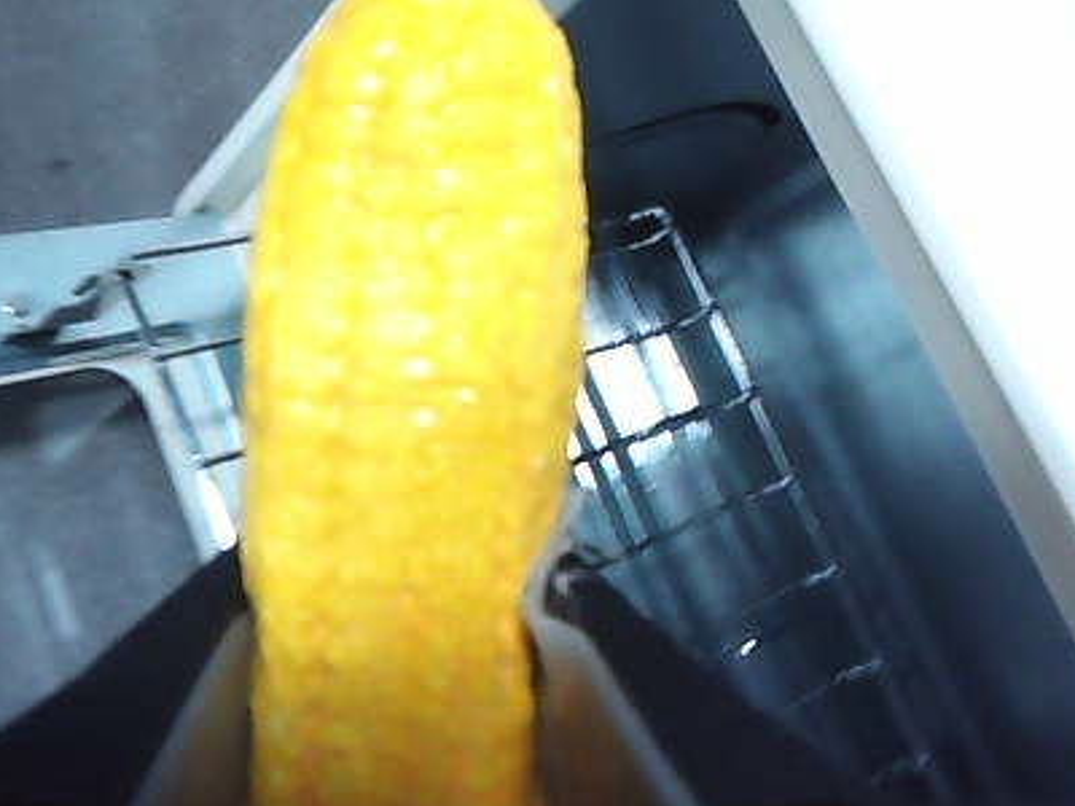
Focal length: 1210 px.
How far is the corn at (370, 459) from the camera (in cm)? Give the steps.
Physical size ≈ 2.9 cm
Endpoints: (249, 454), (565, 469)
Size in pixels = √((565 - 249)² + (469 - 454)²) = 316 px
Distance from the camera = focal length × physical size / size in pixels = 1210 × 2.9 / 316 = 11.1 cm
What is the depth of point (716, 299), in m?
0.418
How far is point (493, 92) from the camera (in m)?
0.107
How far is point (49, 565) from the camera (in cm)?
28.0
